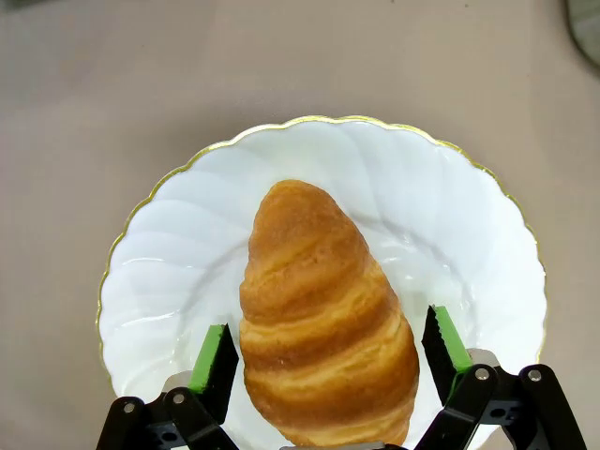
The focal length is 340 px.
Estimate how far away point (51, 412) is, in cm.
17.0
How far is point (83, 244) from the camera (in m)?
0.142
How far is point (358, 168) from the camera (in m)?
0.125
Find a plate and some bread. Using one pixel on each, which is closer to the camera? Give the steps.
Plate: at (453, 244), depth ≈ 13.4 cm
Bread: at (330, 353), depth ≈ 10.6 cm
Compare the depths: 10.6 < 13.4
Closer: bread
